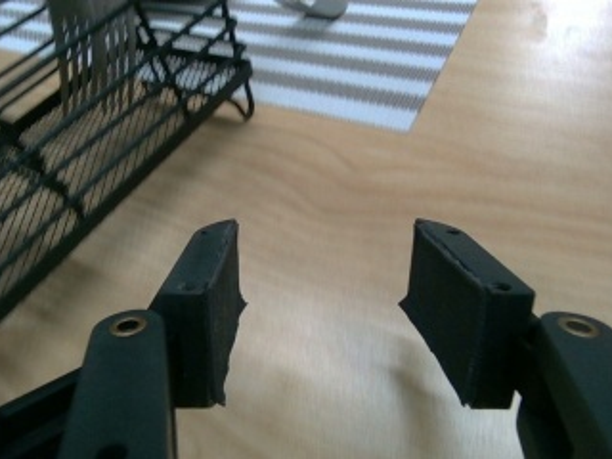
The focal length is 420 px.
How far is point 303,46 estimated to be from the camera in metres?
0.239

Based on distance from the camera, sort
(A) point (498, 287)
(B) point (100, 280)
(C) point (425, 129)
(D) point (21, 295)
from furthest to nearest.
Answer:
(C) point (425, 129), (B) point (100, 280), (D) point (21, 295), (A) point (498, 287)

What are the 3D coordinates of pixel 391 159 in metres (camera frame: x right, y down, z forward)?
(0.036, -0.029, 0.176)

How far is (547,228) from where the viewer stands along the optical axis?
5.78 inches

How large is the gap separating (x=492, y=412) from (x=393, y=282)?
0.155 feet

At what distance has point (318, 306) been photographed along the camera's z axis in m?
0.140

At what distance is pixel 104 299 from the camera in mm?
154

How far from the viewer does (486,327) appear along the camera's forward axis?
71mm

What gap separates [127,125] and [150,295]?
10.6 cm

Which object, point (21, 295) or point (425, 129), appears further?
point (425, 129)

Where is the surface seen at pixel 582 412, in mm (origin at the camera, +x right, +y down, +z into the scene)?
(33, 22, 51)

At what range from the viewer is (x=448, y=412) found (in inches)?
4.59

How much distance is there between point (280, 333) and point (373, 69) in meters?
0.148

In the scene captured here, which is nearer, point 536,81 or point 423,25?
point 536,81

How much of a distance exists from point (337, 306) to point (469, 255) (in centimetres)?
6.5

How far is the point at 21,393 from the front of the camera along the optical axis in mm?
135

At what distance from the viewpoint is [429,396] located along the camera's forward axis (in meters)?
0.120

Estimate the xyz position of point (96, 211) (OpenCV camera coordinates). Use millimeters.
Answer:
(-70, -6, 137)

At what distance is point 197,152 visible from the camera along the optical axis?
196mm

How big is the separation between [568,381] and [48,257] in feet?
0.447

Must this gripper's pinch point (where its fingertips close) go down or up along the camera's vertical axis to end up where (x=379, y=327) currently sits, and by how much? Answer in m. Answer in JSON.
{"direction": "down", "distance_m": 0.025}

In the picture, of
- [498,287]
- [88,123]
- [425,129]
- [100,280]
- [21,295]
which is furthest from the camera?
[88,123]

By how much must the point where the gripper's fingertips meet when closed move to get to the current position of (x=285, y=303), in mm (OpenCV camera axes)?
(-11, 19, 30)

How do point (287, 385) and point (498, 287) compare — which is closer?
point (498, 287)

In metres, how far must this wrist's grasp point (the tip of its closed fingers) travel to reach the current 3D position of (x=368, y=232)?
0.047

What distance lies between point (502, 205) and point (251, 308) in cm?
9.8

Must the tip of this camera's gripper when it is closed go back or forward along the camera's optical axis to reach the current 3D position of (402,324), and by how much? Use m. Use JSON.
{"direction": "forward", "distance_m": 0.020}
